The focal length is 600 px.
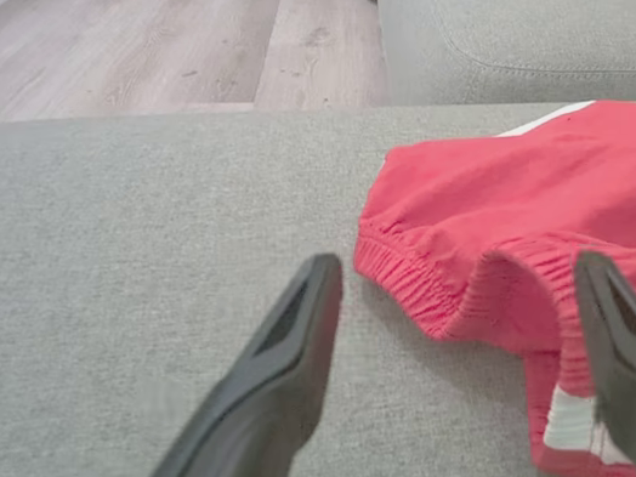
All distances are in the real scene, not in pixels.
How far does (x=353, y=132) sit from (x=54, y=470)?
0.740 feet

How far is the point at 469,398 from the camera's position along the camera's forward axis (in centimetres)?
19.0

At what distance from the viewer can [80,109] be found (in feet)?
3.976

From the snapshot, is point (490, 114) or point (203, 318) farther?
point (490, 114)

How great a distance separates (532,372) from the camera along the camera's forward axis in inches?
7.26

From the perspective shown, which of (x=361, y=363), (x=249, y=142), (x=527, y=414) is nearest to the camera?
(x=527, y=414)

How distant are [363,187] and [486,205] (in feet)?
0.290

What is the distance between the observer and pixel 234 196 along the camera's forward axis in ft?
0.986

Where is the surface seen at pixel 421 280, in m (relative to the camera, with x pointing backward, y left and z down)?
(-0.202, -0.035, 0.015)

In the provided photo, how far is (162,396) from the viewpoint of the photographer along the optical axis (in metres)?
0.209

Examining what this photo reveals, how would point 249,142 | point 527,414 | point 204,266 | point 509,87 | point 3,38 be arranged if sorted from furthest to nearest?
1. point 3,38
2. point 509,87
3. point 249,142
4. point 204,266
5. point 527,414

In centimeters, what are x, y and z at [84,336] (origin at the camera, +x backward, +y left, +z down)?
(-23.4, 8.1, 3.5)

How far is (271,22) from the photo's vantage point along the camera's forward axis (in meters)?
1.580

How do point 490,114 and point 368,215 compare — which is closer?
point 368,215

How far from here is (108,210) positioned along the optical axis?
30.0 centimetres

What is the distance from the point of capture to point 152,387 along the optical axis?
212mm

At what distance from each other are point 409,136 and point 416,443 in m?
0.202

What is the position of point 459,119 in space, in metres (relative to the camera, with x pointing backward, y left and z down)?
(-0.355, -0.086, -0.073)

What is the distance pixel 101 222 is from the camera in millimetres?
292

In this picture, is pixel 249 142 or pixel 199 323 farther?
pixel 249 142

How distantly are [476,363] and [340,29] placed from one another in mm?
1451

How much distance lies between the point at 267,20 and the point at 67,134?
1312mm

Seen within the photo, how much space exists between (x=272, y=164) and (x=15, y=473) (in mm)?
180
